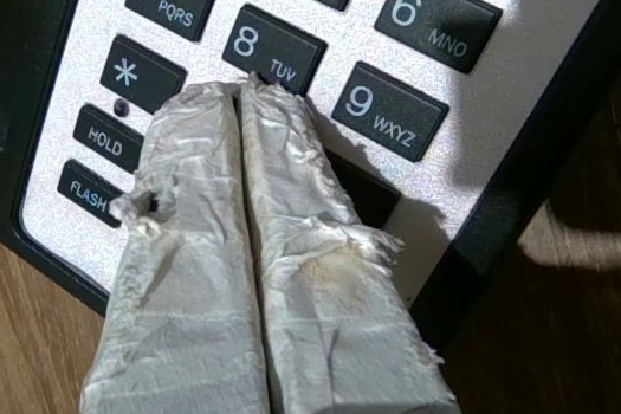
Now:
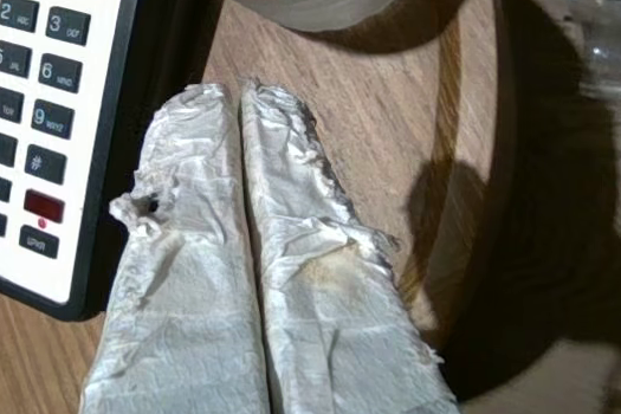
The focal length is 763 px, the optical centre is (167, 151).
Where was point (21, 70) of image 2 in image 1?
out of view
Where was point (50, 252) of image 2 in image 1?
hidden
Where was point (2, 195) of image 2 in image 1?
hidden
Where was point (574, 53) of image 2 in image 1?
out of view
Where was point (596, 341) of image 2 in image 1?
out of view
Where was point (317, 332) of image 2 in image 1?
on the gripper
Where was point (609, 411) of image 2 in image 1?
out of view
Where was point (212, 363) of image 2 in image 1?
on the gripper
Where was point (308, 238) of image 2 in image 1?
on the gripper
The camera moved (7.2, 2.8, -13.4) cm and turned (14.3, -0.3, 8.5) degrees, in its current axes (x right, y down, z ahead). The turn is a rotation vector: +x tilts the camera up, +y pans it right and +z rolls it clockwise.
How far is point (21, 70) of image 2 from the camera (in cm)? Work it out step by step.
Same point in image 1: out of view, so can't triangulate
Depth ≈ 25.1 cm
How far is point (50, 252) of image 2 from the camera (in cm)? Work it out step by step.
Same point in image 1: hidden, so can't triangulate
Depth ≈ 25.4 cm
